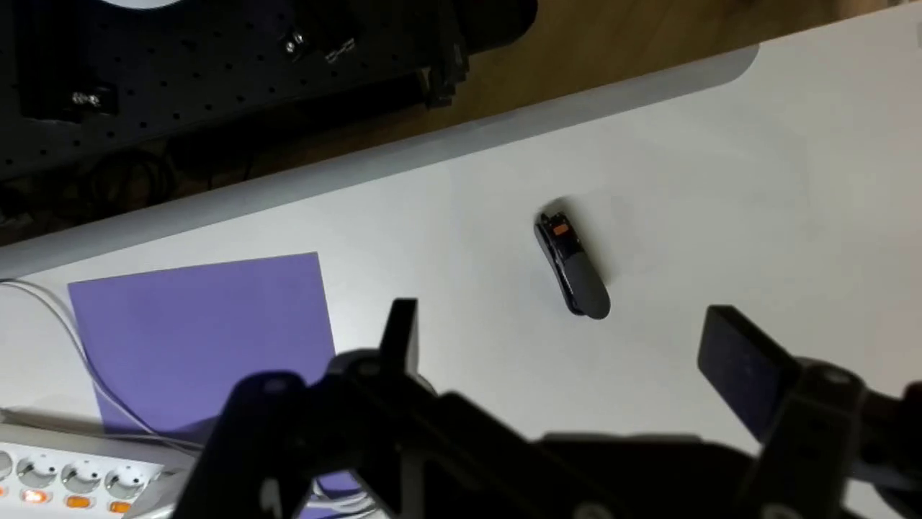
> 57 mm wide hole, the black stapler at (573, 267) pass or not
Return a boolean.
True
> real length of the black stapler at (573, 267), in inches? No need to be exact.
About 5 in.
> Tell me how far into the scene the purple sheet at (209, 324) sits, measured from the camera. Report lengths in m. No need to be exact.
0.58 m.
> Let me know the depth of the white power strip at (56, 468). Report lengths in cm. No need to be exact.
About 56 cm from the camera.
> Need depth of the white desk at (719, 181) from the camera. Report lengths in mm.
640 mm from the camera.
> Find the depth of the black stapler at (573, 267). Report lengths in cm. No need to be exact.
Its depth is about 58 cm.
